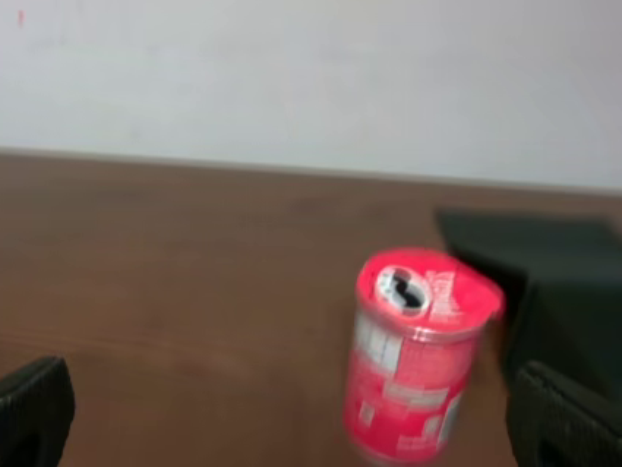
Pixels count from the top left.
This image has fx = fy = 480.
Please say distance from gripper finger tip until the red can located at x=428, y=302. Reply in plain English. roughly 0.165 meters
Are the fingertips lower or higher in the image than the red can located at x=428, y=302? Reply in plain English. The fingertips are lower in the image.
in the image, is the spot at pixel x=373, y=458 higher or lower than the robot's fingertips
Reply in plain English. The spot at pixel x=373, y=458 is lower in the image.
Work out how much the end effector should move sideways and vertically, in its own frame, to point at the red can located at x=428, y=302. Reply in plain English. Go 0.072 meters to the right and 0.074 meters down.
